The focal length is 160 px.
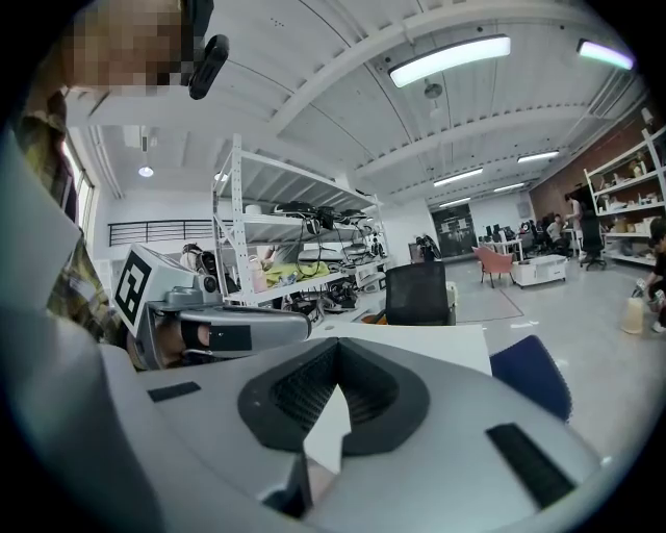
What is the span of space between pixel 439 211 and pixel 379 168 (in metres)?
3.429

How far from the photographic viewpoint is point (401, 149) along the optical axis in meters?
2.403

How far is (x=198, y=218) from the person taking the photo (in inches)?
196.11

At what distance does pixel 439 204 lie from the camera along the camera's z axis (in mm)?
4745

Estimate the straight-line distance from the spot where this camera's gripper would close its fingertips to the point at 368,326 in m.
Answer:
0.748

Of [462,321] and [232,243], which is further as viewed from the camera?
[462,321]

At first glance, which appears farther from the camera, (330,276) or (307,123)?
(307,123)

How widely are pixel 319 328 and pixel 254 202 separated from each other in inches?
53.40

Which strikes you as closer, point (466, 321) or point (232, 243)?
point (232, 243)

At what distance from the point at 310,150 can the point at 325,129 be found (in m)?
0.363

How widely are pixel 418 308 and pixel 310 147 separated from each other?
246.0 centimetres

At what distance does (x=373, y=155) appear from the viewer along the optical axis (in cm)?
260.3

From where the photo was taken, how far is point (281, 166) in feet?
3.255

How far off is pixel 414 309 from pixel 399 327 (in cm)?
50.9

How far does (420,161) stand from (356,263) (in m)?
2.929

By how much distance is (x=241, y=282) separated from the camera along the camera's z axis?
70.0 cm

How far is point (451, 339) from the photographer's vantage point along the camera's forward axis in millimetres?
463

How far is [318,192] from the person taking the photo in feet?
5.100

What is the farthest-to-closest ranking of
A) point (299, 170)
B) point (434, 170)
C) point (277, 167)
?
point (434, 170) > point (299, 170) > point (277, 167)

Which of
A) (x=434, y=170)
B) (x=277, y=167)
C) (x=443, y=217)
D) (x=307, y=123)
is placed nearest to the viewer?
(x=277, y=167)

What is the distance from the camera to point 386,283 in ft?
4.304

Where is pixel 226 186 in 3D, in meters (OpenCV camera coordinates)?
(-0.881, -0.586, 1.017)

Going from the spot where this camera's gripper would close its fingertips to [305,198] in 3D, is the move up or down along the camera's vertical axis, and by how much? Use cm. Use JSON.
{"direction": "up", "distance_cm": 74.7}

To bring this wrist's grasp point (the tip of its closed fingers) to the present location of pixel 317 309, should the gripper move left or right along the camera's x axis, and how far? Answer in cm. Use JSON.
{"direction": "left", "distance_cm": 15.6}

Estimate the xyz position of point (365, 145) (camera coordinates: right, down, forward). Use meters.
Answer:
(0.470, -1.962, 2.284)

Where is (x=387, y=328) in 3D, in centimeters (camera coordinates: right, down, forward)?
(24.0, 32.7, 70.7)

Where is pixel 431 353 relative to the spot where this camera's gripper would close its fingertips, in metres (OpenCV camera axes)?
(0.318, 0.256, 0.327)
